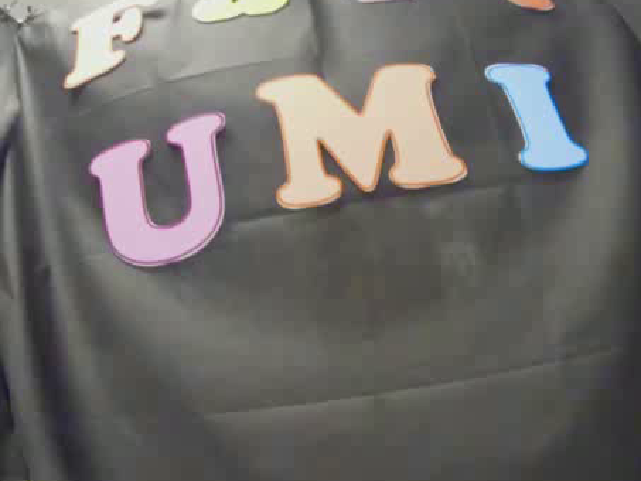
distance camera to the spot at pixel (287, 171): 80.6 cm
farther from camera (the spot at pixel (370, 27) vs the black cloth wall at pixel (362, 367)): the spot at pixel (370, 27)
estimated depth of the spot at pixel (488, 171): 78.8 cm
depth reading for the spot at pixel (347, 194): 78.4 cm
